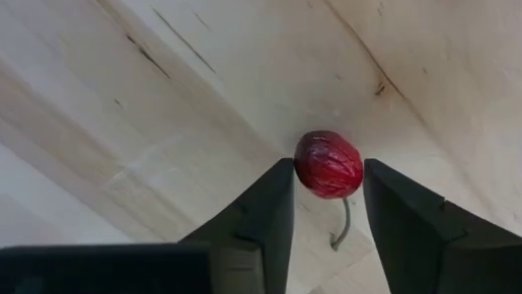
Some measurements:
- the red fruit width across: 0.021 m
